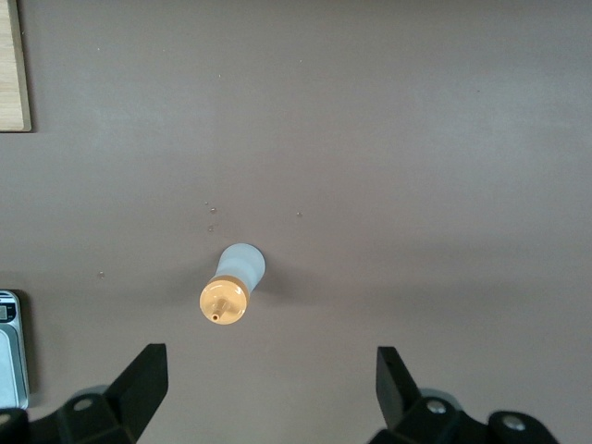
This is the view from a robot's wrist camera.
The estimated depth of pixel (459,75) from the camera is 51.7 centimeters.
The estimated depth of pixel (55,70) from the camera is 51.3 centimeters.
The estimated depth of pixel (358,301) from the camera is 56.9 centimeters.
The estimated depth of pixel (222,382) from the camera is 59.0 centimeters.
The estimated depth of pixel (415,30) from the camera is 50.7 centimeters.
The estimated depth of pixel (36,185) from the camera is 53.8 centimeters.
